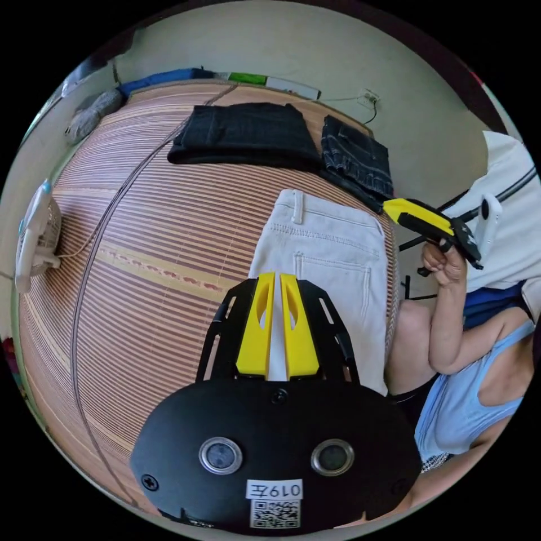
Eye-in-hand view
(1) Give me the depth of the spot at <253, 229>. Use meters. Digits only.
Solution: 0.284
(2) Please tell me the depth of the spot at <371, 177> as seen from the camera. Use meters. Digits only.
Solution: 0.349
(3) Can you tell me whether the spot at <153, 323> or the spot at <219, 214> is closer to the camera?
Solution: spot at <153, 323>
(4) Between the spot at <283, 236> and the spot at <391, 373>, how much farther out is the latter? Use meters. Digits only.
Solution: 0.082
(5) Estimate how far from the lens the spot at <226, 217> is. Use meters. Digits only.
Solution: 0.278
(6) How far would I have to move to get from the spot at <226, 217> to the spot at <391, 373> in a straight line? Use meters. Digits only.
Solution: 0.596
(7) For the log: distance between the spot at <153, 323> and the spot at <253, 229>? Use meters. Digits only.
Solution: 0.244
